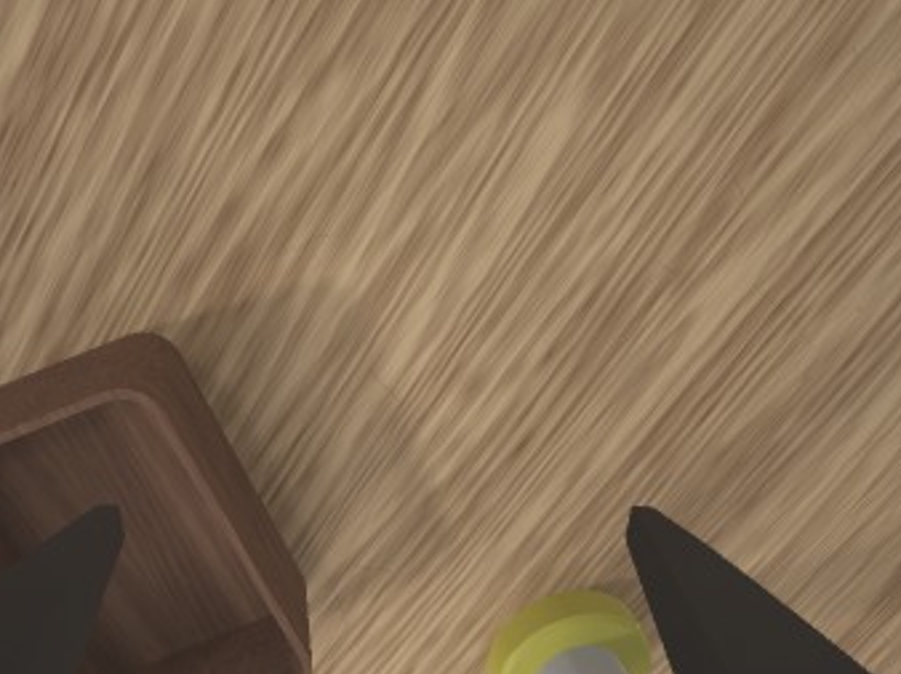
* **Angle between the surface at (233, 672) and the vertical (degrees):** 0
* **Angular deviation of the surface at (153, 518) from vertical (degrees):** 90
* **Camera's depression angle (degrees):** 63
